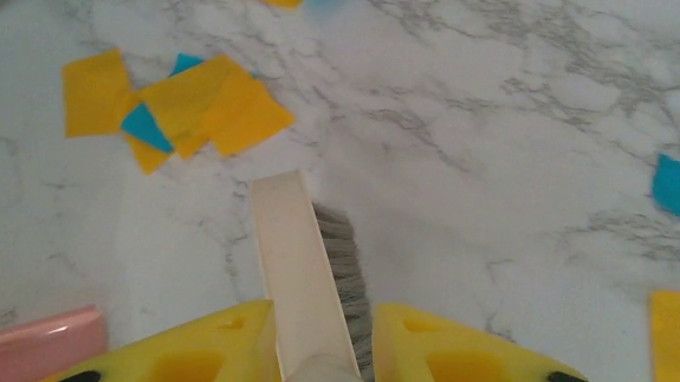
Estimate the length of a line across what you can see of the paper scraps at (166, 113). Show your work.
True span ≈ 13.7 cm
Edges: (66, 108), (292, 120)
Span in pixels = √((292 - 66)² + (120 - 108)²) = 226 px
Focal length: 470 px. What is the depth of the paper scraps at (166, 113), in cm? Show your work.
Distance from the camera = focal length · true span / span in pixels = 470 · 13.7 / 226 = 28.5 cm
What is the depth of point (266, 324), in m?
0.080
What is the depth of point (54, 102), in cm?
28.0
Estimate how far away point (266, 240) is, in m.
0.168
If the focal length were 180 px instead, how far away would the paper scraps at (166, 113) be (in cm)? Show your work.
Distance from the camera = focal length · true span / span in pixels = 180 · 13.7 / 226 = 10.9 cm
